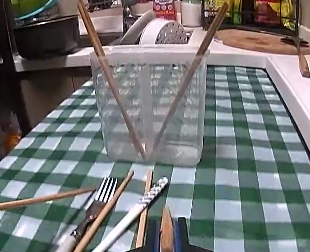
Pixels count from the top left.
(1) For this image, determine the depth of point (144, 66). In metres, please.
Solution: 0.339m.
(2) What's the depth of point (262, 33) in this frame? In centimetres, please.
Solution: 96.9cm.
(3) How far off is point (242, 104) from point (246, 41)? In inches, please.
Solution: 13.5in.
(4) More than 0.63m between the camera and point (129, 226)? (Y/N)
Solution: N.
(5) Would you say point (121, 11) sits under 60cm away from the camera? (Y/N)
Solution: N.
